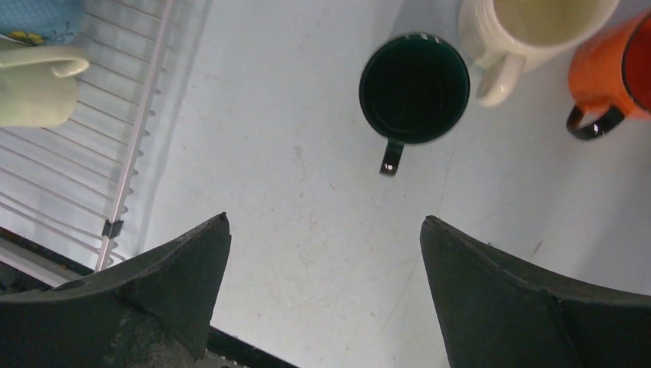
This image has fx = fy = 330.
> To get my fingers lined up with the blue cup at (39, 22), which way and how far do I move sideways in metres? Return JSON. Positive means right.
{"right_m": -0.276}
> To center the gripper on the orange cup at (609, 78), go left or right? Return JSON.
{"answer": "right"}
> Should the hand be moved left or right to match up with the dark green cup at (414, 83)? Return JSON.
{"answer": "right"}
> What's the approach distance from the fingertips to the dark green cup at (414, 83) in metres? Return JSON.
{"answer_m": 0.213}
